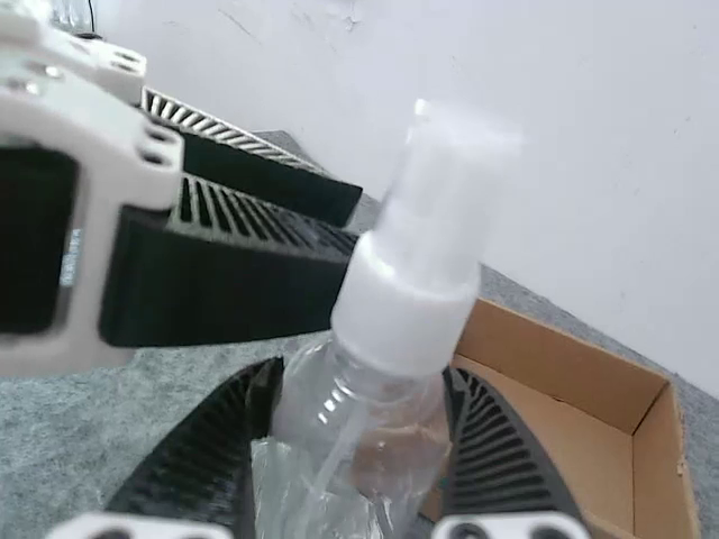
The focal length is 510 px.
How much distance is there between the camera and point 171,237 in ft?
0.254

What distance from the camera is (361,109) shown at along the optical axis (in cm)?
64.6

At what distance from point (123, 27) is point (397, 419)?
1.145 m

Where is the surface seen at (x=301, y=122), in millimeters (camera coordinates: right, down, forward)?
(-76, -206, 731)

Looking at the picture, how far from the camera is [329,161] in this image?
713 mm

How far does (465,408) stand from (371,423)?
2.0 centimetres

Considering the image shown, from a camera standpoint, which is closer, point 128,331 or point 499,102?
point 128,331

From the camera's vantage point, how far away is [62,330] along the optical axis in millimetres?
80

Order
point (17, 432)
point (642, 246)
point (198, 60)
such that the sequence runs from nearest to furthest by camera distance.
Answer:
point (17, 432)
point (642, 246)
point (198, 60)

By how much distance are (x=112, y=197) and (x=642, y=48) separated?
0.472 m

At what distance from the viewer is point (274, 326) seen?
0.100 meters

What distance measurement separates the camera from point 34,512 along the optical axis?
0.221 metres

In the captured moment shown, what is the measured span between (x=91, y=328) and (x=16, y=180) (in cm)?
2.5

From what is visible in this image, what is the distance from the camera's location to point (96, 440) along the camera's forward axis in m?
0.258

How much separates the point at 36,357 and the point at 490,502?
0.244ft

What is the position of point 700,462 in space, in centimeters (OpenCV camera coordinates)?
(25.2, 14.2, 37.1)

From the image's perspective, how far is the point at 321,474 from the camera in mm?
112

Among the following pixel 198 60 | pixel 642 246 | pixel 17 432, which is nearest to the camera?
pixel 17 432

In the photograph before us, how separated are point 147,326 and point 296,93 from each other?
68.7 cm

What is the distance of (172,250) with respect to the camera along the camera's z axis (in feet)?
0.258

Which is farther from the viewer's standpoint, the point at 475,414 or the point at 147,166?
the point at 475,414

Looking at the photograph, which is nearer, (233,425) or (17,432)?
(233,425)

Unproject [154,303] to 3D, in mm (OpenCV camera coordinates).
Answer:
(-32, 6, 81)
